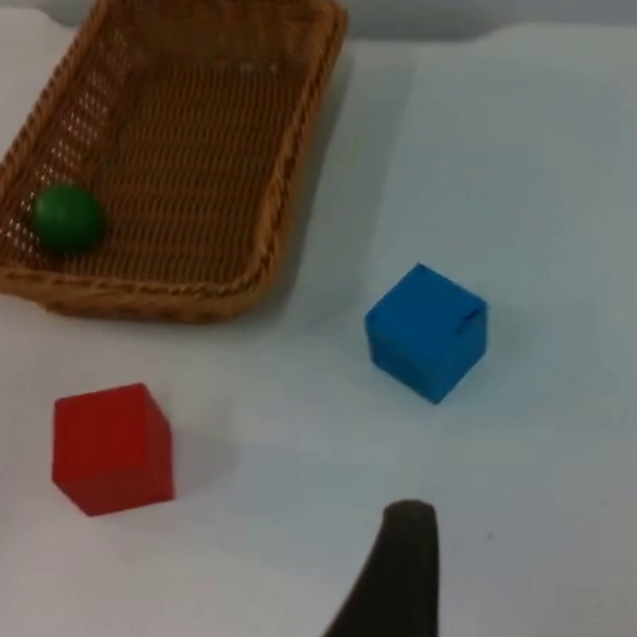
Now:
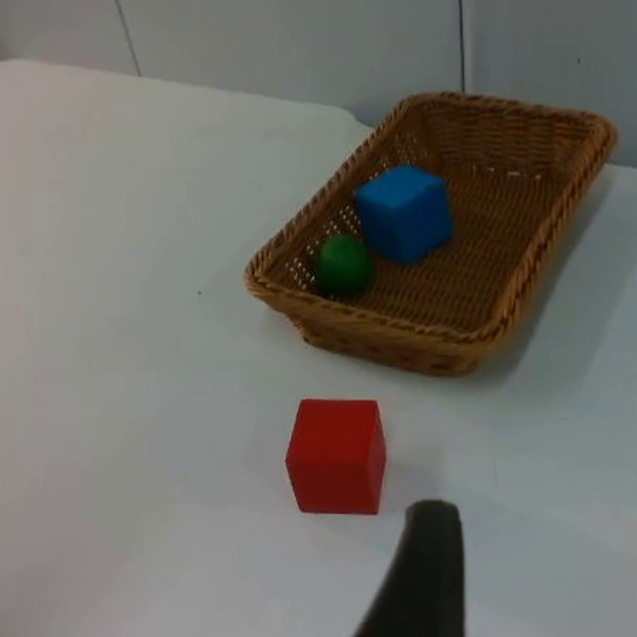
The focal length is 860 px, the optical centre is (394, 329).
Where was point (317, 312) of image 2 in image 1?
[50, 289]
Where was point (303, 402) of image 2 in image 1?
[58, 402]
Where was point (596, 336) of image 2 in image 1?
[365, 244]
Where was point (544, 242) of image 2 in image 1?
[291, 157]
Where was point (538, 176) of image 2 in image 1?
[274, 66]
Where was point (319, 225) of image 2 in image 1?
[30, 174]
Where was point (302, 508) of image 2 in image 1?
[85, 513]
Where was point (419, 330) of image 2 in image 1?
[173, 289]
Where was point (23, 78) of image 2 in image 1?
out of view
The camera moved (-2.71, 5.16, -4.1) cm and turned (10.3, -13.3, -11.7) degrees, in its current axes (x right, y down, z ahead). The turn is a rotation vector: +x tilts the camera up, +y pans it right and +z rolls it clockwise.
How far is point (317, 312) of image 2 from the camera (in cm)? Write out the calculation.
Same point in image 1: (50, 289)
Lens distortion: small
Without the rotation = (50, 289) rotated by (-10.3, 13.3, 11.7) degrees = (263, 396)
Shift in y = 396 - 312 = 84 px
Pixels from centre = 396 - 329 = 67 px
Depth = (focal length * move down - pixels from centre * move ahead) / shift = (860 * 5.16 - 67 * (-4.1)) / 84 = (4437.6 - (-274.7)) / 84 = 4712.3 / 84 = 56.1 cm
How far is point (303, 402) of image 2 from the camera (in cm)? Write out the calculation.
Same point in image 1: (58, 402)
Lens distortion: small
Without the rotation = (58, 402) rotated by (-10.3, 13.3, 11.7) degrees = (244, 504)
Shift in y = 504 - 402 = 102 px
Pixels from centre = 504 - 329 = 175 px
Depth = (focal length * move down - pixels from centre * move ahead) / shift = (860 * 5.16 - 175 * (-4.1)) / 102 = (4437.6 - (-717.5)) / 102 = 5155.1 / 102 = 50.5 cm
